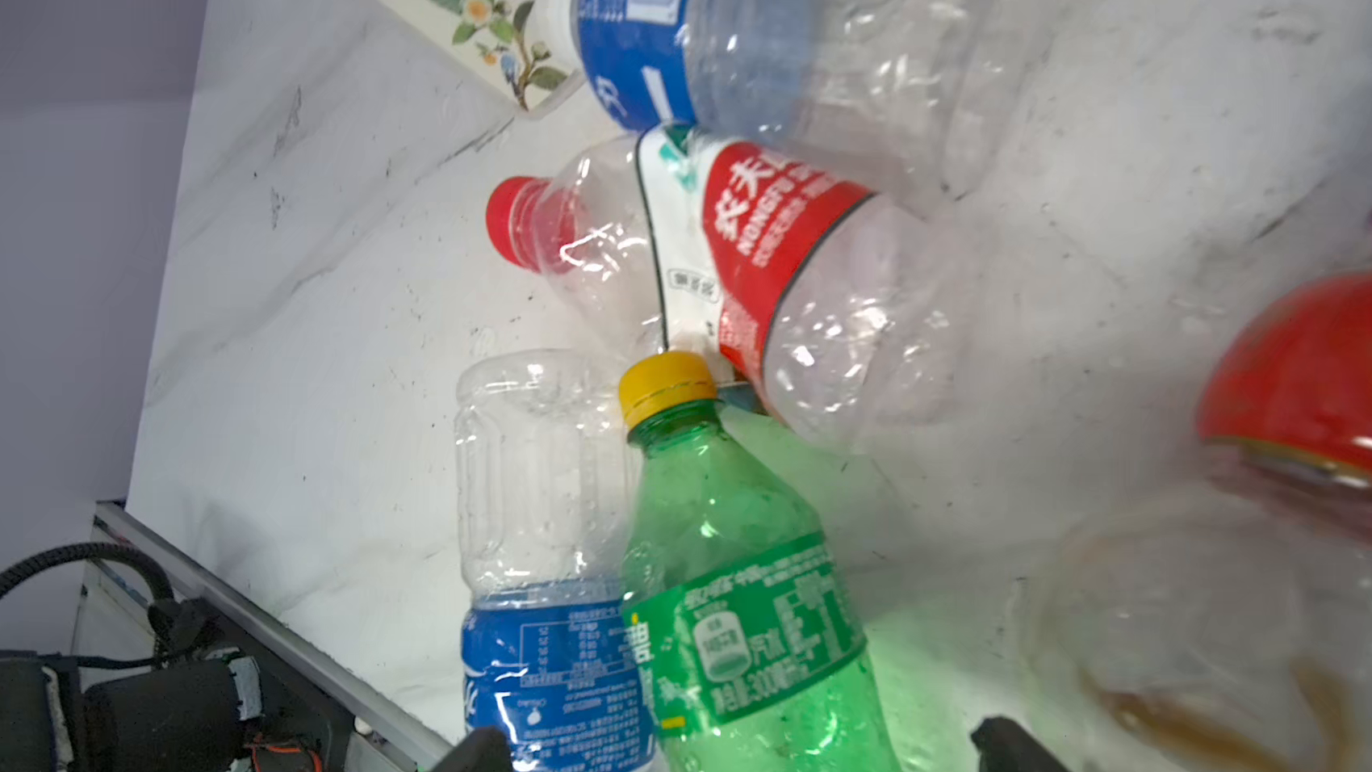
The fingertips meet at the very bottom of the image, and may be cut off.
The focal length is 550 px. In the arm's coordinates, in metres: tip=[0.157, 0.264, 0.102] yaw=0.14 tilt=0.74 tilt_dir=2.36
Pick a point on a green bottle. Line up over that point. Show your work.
Green bottle: at (769, 640)
Where the gripper would land: (805, 688)
Error right in the picture ≈ -0.007 m
Error up in the picture ≈ 0.009 m
Picture right, in the arm's axes = (cos(yaw), sin(yaw)) = (cos(0.14), sin(0.14)) = (0.990, 0.140)
Picture up, in the arm's axes = (-sin(yaw), cos(yaw)) = (-0.140, 0.990)
Move = error right × picture right + error up × picture up = -0.007 × (0.990, 0.140) + 0.009 × (-0.140, 0.990) = (-0.008, 0.008) m
Goal = tip + move = (0.157, 0.264) + (-0.008, 0.008) = (0.149, 0.272) m
Distance to move = √((-0.008)² + 0.008²) = 0.011 m
Lined up before the move (within 0.02 m)? 0.011 < 0.02, so yes
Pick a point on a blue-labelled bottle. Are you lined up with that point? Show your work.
Blue-labelled bottle: at (550, 656)
Where the gripper would land: (805, 688)
Error right in the picture ≈ -0.074 m
Error up in the picture ≈ -0.002 m
Picture right, in the arm's axes = (cos(yaw), sin(yaw)) = (cos(0.14), sin(0.14)) = (0.990, 0.140)
Picture up, in the arm's axes = (-sin(yaw), cos(yaw)) = (-0.140, 0.990)
Move = error right × picture right + error up × picture up = -0.074 × (0.990, 0.140) + (-0.002) × (-0.140, 0.990) = (-0.073, -0.012) m
Goal = tip + move = (0.157, 0.264) + (-0.073, -0.012) = (0.084, 0.252) m
Distance to move = √((-0.073)² + (-0.012)²) = 0.074 m
Lined up (within 0.02 m)? 0.074 ≥ 0.02, so no
